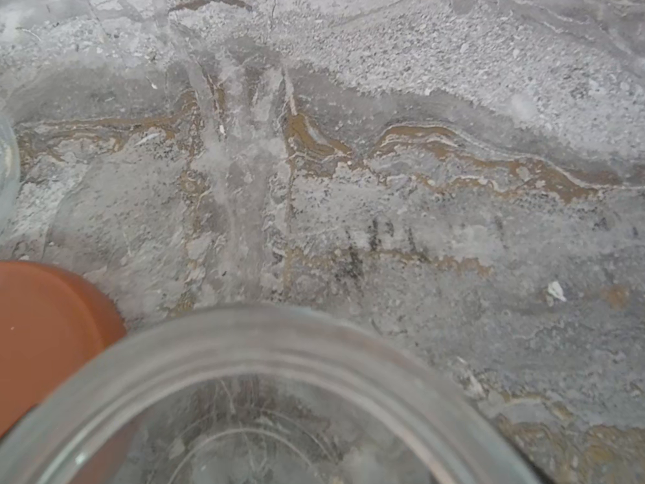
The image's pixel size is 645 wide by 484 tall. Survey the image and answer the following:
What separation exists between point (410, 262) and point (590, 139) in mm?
94

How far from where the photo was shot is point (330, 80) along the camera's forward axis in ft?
0.63

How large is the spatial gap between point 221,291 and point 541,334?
0.380 ft

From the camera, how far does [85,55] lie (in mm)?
179

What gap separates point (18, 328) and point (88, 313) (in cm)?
2.3

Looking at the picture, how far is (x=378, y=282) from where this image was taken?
0.17 meters

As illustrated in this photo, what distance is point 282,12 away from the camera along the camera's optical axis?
0.20 meters

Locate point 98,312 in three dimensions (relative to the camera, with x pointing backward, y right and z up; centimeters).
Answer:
(-14.3, -7.8, -2.3)

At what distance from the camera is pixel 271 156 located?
17.9 cm

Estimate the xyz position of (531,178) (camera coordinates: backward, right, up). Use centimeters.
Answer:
(-19.0, 8.3, 2.6)

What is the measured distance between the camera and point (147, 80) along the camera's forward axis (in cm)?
18.0

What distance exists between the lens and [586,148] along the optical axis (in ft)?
0.64

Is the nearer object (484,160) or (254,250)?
(254,250)

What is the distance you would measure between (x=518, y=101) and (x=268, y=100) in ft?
0.36

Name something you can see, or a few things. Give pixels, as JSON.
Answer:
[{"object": "lidless clear jar", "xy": [248, 424]}]

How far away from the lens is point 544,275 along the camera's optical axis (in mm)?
180

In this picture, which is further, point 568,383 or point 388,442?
point 568,383
